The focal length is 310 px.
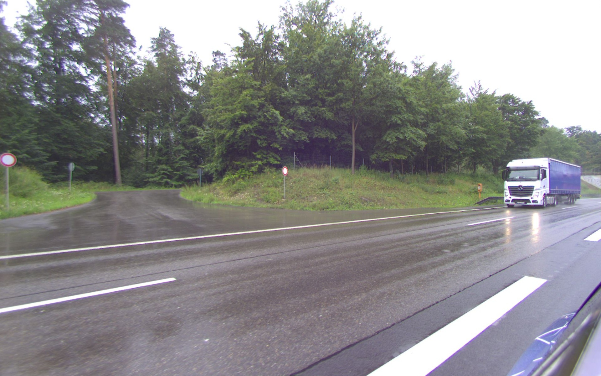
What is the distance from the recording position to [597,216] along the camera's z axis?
641 inches

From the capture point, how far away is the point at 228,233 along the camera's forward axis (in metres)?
9.88

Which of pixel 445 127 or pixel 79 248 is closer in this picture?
pixel 79 248

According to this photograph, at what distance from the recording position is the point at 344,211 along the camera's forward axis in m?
20.2

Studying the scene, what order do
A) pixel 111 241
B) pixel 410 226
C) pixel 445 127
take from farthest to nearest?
pixel 445 127 → pixel 410 226 → pixel 111 241

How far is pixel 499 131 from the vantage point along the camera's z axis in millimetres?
43388

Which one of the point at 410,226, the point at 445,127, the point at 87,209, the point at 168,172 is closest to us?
the point at 410,226

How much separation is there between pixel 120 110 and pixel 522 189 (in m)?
58.1

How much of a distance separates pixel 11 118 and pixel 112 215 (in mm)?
31068

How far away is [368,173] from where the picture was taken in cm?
2924

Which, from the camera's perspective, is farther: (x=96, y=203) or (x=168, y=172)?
(x=168, y=172)

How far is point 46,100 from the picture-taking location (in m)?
40.5

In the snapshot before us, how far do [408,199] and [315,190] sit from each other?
25.6ft

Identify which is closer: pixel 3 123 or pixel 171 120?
pixel 3 123

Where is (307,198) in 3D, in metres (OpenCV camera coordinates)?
(0.72, 0.92, 21.06)

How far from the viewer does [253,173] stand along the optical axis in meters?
26.9

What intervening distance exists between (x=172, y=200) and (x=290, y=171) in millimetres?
8871

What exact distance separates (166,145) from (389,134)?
3615cm

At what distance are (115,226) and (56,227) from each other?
1.97 metres

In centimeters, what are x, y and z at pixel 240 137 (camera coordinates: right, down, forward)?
(-475, -383, 2653)

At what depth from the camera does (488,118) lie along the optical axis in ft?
143

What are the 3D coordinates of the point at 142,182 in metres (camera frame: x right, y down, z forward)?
(-24.32, -0.27, 49.19)

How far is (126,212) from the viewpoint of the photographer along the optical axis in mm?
15146
